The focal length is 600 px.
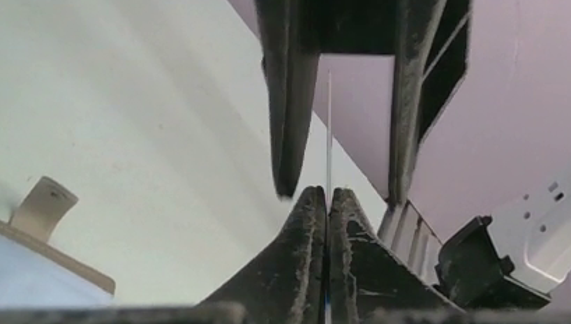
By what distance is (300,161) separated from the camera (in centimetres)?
19.4

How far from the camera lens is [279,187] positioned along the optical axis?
18.7cm

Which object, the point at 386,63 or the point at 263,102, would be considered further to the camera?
the point at 386,63

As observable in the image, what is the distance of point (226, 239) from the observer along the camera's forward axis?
46.2 cm

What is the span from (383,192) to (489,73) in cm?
21.7

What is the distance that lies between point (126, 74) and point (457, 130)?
0.47 metres

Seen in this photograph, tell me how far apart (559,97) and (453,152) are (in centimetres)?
15.4

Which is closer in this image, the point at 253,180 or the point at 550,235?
the point at 550,235

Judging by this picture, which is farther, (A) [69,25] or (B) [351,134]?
(B) [351,134]

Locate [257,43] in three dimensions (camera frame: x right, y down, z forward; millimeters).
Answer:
(-33, -147, 746)

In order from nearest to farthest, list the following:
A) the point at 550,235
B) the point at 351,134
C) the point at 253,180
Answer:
the point at 550,235 < the point at 253,180 < the point at 351,134

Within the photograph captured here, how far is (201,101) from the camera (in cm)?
55.5

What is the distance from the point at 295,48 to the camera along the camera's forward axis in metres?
0.19

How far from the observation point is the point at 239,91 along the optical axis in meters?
0.63

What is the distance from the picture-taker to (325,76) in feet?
2.62

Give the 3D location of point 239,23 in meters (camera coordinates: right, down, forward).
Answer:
(-0.055, -0.172, 0.742)

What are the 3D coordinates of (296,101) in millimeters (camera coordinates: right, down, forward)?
(4, -19, 188)

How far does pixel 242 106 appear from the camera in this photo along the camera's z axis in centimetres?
61.2

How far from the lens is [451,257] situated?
0.51 m

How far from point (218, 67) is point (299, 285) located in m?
0.55

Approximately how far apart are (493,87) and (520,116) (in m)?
0.05

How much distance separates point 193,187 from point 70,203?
153mm

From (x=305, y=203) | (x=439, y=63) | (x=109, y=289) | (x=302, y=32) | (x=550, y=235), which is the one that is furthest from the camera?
(x=550, y=235)
